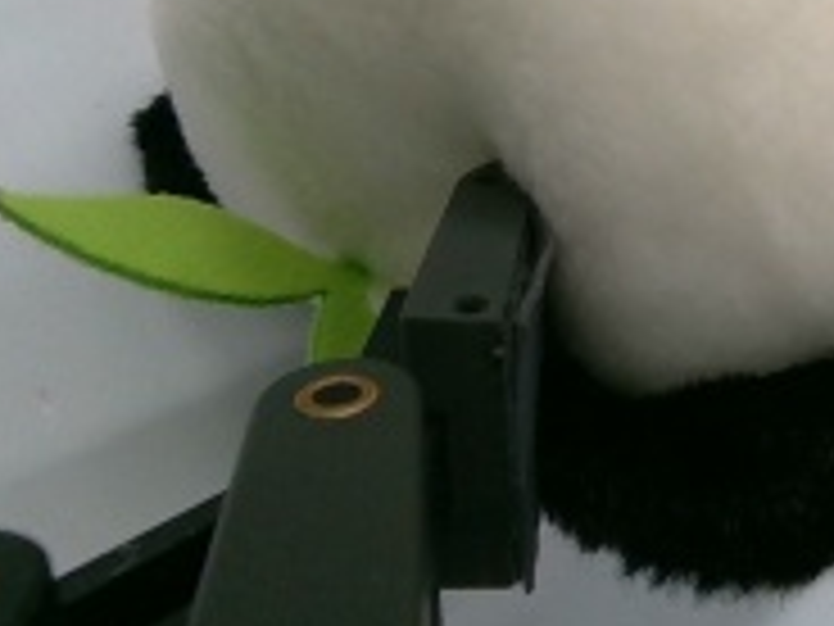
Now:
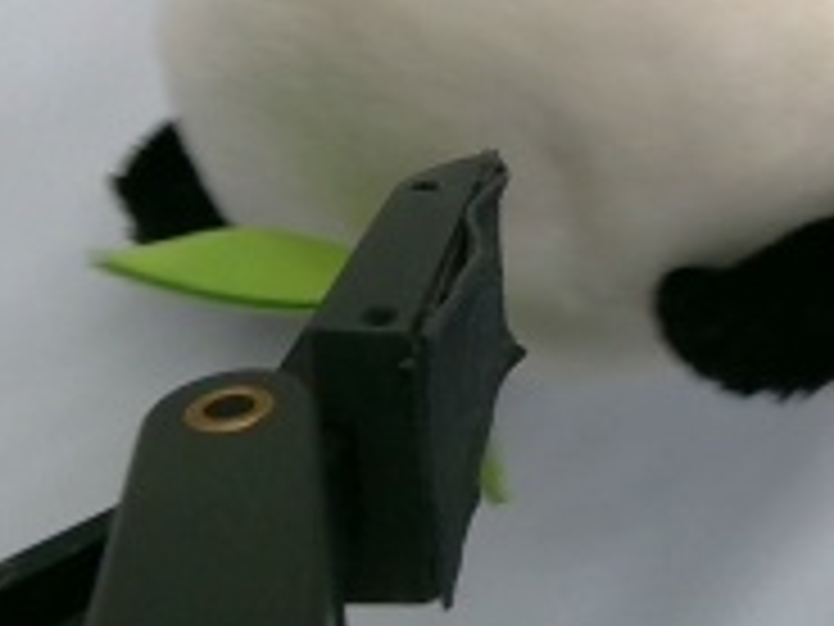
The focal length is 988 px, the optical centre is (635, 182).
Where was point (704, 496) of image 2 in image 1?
out of view
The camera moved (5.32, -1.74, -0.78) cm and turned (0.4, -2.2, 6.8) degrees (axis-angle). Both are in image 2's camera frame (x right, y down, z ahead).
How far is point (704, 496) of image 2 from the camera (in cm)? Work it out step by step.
Match in image 1: out of view, so can't triangulate
Depth by eye ≈ 20.2 cm
